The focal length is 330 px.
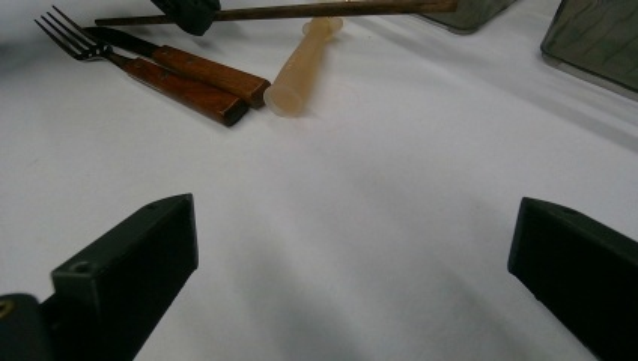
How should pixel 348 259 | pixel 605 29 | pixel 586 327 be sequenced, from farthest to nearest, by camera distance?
pixel 605 29 > pixel 348 259 > pixel 586 327

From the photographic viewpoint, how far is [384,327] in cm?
10.6

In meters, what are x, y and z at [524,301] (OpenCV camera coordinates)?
(0.066, 0.039, 0.105)

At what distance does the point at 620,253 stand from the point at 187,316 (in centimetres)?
12.4

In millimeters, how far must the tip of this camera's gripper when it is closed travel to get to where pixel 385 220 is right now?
26

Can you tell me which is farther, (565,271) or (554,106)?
(554,106)

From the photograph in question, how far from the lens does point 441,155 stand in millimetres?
143

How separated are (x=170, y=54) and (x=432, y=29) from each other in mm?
164

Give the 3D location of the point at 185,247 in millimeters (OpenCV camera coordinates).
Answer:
(-32, 16, 79)

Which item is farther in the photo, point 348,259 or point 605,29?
point 605,29

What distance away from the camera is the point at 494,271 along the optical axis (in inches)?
4.38

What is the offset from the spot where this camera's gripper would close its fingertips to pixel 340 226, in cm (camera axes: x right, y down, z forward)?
(0.0, 1.2, 1.8)

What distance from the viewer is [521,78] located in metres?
0.164

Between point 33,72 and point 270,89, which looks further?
point 33,72

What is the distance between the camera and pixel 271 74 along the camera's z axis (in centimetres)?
19.6

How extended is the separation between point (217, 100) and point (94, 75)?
120 mm

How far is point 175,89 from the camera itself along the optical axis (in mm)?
185

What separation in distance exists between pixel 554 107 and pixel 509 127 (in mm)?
25

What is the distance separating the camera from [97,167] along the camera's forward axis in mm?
171

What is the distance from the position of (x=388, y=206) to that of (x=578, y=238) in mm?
70

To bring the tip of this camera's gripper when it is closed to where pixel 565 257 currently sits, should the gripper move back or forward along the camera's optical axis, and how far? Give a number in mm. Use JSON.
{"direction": "back", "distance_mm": 42}

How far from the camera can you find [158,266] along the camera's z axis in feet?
0.225

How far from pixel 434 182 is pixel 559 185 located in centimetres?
4.7

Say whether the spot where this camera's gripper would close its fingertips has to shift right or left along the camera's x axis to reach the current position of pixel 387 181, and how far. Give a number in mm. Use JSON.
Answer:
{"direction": "right", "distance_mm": 20}

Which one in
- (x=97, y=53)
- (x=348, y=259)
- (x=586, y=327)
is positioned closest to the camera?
(x=586, y=327)

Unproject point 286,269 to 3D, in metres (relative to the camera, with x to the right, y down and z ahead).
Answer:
(-0.012, 0.034, 0.123)

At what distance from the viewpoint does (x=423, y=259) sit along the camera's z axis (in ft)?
0.385
